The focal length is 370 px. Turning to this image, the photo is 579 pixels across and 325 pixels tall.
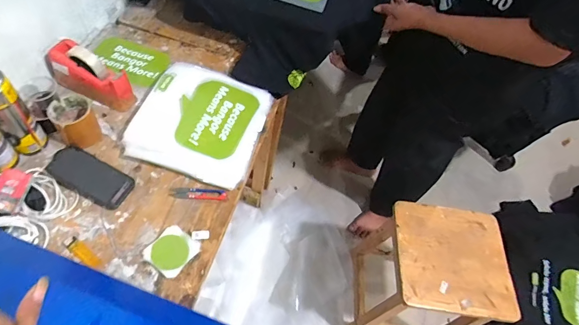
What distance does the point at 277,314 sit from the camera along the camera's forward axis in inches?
51.35

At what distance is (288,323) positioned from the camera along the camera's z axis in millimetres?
1297

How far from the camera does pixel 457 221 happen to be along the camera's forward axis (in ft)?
3.582

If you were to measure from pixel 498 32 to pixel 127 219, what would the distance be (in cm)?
80.1

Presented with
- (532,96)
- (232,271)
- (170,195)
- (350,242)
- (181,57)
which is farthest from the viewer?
(350,242)

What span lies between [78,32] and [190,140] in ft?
1.424

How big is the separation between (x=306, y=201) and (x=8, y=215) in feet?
3.632

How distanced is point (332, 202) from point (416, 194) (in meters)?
0.402

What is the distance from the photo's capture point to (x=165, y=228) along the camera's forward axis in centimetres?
70.5

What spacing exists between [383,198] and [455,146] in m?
0.378

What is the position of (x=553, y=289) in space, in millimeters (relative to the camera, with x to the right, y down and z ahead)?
(934, 455, 1402)

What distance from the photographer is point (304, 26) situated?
0.911m

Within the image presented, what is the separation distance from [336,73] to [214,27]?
40.28 inches

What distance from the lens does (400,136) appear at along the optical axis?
1.225 m

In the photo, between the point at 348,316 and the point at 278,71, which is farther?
the point at 348,316

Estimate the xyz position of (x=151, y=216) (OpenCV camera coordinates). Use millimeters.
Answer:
(-277, 108, 715)

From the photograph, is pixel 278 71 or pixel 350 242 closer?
pixel 278 71

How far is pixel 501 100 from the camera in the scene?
1.240m

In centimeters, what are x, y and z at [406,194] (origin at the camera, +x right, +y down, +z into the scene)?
(40.0, 11.3, 131.7)

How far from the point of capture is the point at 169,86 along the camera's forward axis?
2.759 ft

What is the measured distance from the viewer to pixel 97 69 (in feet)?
2.596

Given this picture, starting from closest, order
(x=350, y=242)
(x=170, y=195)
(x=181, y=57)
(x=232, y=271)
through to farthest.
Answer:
(x=170, y=195) < (x=181, y=57) < (x=232, y=271) < (x=350, y=242)

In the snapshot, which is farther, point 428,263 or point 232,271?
point 232,271
